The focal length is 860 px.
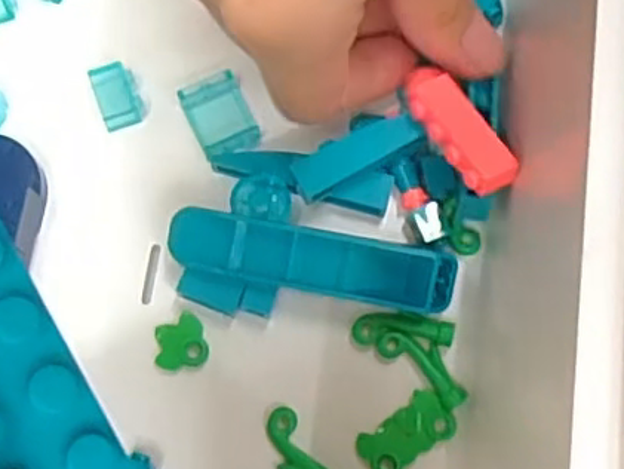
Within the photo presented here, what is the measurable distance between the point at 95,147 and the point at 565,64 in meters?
0.129

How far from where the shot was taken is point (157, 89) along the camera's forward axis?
23.9 centimetres

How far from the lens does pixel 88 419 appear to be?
0.089 m

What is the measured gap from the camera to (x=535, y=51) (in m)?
0.235

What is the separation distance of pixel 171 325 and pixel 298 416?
0.130ft

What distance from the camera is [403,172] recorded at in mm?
227

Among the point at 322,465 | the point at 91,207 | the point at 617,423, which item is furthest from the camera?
the point at 91,207

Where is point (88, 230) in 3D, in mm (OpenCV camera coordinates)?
(-60, -1, 232)

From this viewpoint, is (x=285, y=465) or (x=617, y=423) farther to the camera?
(x=285, y=465)

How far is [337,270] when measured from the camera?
8.38 inches

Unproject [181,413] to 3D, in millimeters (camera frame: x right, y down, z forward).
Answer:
(-33, 45, 216)

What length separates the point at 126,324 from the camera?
22.1 cm

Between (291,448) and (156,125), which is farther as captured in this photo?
(156,125)

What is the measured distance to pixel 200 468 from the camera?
212 millimetres

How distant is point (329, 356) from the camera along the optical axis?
0.725 feet

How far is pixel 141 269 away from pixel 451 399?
8.6 cm

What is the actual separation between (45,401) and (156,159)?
0.501ft

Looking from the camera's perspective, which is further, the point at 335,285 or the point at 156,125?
the point at 156,125

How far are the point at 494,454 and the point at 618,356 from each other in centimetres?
6.3

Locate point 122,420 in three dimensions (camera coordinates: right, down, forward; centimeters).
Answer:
(-4.7, 4.6, 21.4)

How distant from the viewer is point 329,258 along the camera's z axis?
0.213m

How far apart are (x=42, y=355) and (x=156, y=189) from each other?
14.7cm

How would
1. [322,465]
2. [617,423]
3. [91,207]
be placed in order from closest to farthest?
1. [617,423]
2. [322,465]
3. [91,207]
